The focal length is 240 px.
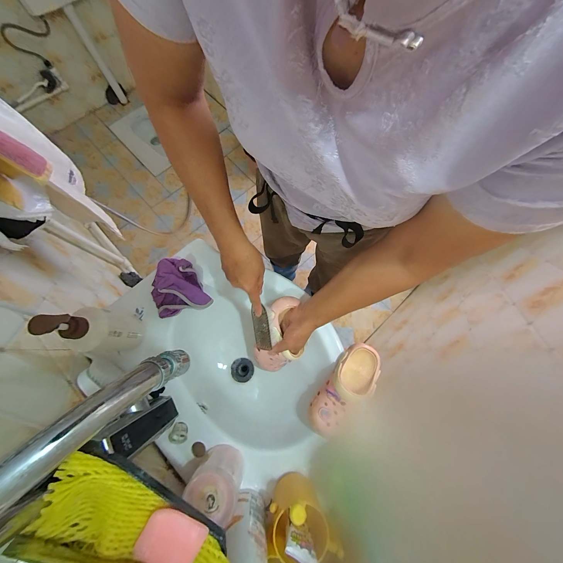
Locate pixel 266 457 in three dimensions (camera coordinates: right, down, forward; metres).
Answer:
(-0.030, 0.358, 0.496)

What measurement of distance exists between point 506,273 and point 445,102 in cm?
74.9

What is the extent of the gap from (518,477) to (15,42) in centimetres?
242.8

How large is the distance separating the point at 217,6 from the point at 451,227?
0.253 meters

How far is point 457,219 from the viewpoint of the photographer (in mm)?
221

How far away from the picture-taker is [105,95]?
1.704 metres

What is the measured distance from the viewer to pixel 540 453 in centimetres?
28.0

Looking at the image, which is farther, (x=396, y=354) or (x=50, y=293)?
(x=396, y=354)

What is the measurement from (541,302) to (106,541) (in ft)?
2.448

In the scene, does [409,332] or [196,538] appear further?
[409,332]

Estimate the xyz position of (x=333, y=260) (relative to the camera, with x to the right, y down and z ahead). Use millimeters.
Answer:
(139, -56, 650)

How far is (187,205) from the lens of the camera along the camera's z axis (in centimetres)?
148.1

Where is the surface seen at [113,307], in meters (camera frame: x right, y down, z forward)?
(-0.367, 0.056, 0.531)

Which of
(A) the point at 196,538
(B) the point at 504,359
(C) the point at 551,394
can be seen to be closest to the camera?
(A) the point at 196,538

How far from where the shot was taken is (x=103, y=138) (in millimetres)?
1659

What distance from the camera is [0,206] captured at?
1.414 feet

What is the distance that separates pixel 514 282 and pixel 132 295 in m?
0.921

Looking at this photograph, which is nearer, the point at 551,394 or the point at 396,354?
the point at 551,394

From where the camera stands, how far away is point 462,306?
2.403ft

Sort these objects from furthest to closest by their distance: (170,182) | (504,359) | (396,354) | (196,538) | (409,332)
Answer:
(170,182) > (409,332) > (396,354) > (504,359) > (196,538)

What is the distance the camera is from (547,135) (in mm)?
125

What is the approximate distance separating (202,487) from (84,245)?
3.490 ft

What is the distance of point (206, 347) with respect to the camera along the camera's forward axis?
61.6 cm
